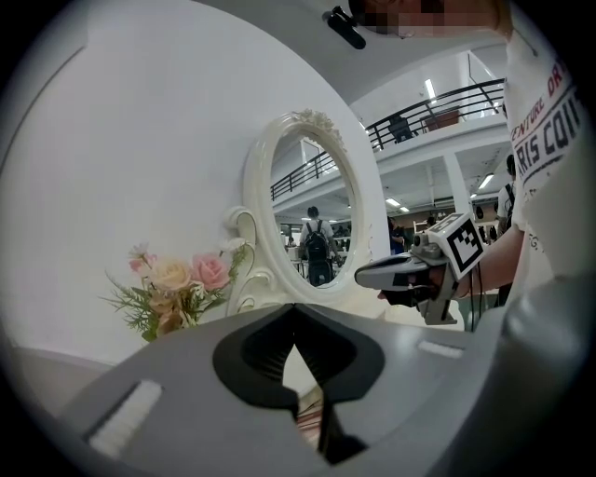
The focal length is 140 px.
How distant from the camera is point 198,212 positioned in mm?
250

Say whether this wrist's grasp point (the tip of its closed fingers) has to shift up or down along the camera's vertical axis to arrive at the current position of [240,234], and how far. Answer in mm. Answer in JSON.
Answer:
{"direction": "up", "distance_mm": 58}

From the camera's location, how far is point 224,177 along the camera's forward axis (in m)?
0.286

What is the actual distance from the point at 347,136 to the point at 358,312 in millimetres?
860

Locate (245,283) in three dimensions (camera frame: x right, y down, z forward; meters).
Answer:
(-0.100, 0.093, 0.261)

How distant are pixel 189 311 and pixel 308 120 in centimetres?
59.1

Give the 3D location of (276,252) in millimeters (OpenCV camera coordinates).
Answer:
(-44, 35, 300)

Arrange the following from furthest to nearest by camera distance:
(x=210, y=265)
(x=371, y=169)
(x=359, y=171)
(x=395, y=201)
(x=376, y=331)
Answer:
(x=395, y=201) → (x=371, y=169) → (x=359, y=171) → (x=210, y=265) → (x=376, y=331)

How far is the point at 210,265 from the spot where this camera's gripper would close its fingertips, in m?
0.099

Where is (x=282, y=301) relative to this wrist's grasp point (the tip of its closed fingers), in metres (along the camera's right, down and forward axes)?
(-0.040, 0.099, 0.202)

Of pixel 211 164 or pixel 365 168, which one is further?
pixel 365 168

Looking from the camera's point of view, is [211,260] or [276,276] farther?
[276,276]

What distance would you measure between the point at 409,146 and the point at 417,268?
10.606ft

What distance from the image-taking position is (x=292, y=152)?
0.411m

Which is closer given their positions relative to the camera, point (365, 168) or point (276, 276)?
point (276, 276)

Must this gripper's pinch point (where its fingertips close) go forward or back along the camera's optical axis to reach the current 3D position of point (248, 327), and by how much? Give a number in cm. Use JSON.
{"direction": "back", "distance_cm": 4.1}

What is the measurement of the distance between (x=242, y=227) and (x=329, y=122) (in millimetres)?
535

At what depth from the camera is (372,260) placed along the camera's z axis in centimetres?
62.9

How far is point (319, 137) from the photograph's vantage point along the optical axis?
48.9 cm

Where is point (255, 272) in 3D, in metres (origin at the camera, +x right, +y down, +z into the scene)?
(-0.083, 0.073, 0.276)

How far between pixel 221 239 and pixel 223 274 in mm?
162

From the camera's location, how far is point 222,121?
0.918 feet

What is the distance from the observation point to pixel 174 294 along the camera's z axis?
0.119 meters

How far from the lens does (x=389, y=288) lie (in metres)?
0.169

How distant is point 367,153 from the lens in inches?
34.32

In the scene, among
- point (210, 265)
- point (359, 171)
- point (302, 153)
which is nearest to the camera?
point (210, 265)

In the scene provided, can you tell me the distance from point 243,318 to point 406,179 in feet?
13.403
